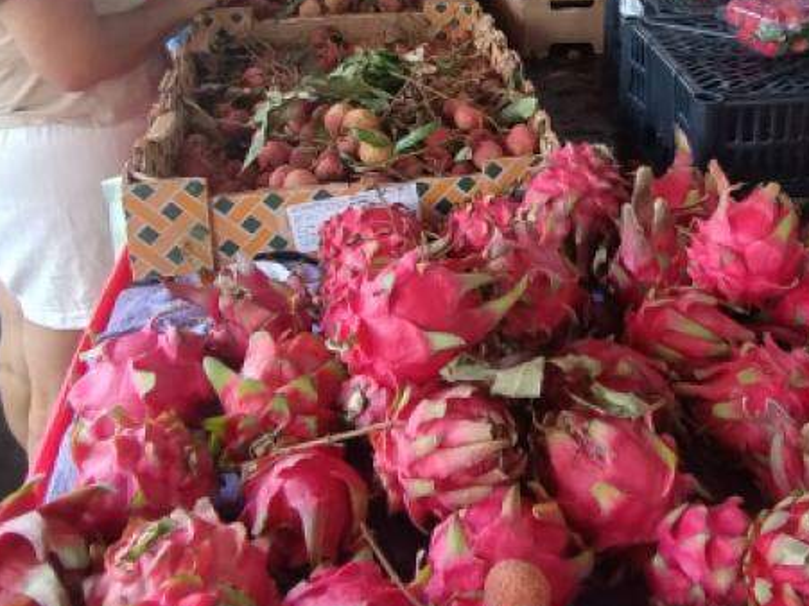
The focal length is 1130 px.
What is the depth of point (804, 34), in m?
1.231
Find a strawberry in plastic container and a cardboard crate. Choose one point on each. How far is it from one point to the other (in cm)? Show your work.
Strawberry in plastic container: at (800, 17), depth ≈ 122.0 cm
Cardboard crate: at (291, 212), depth ≈ 119.2 cm
Gap across the image ≈ 57.9 cm
Depth gap = 122.0 − 119.2 = 2.8 cm
Straight-line distance = √(gap across the image² + depth gap²) = √(57.9² + 2.8²) = 58.0 cm
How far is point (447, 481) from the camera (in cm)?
70.9
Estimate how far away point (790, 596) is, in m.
0.647
